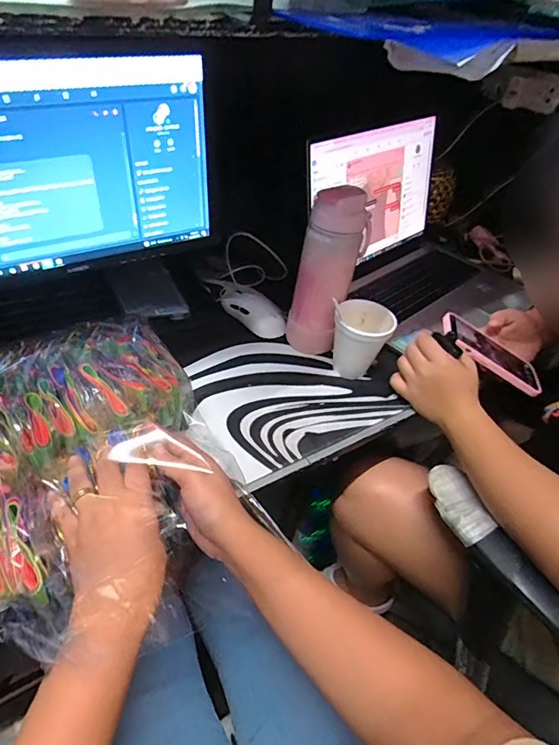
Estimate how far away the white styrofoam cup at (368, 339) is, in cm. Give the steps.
Edges: (361, 299), (361, 377)
Physical size: about 10.7 cm
Apparent size = 377 - 299 = 78 px
Focal length: about 460 px
Depth = focal length * physical size / apparent size = 460 * 10.7 / 78 = 63.1 cm
